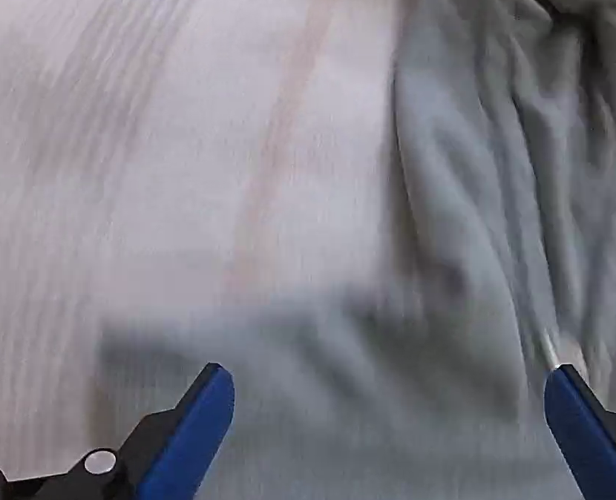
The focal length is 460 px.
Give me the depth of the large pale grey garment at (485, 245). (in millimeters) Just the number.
205

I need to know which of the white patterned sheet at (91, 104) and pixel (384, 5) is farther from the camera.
pixel (384, 5)

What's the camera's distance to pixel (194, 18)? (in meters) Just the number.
0.223

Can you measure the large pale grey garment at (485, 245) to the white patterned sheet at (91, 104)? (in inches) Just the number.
8.1

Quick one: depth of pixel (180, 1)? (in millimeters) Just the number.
223

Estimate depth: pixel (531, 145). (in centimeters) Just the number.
23.5

